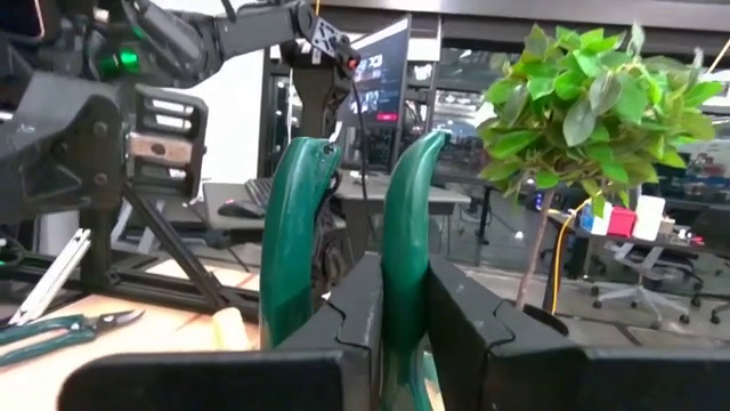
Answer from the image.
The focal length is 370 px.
Prompt: Of the surface at x=459, y=39 and the surface at x=157, y=175, which sits deeper in the scene?
Response: I'd go with the surface at x=459, y=39.

Prompt: For the surface at x=254, y=303 and the surface at x=428, y=321, how much farther from the camera is the first?
Response: Approximately 49.9 centimetres.

Prompt: Find the depth of the surface at x=602, y=339.
Response: About 249.4 centimetres from the camera.

Prompt: Depth reading at the surface at x=462, y=122?
Response: Around 361.1 centimetres.

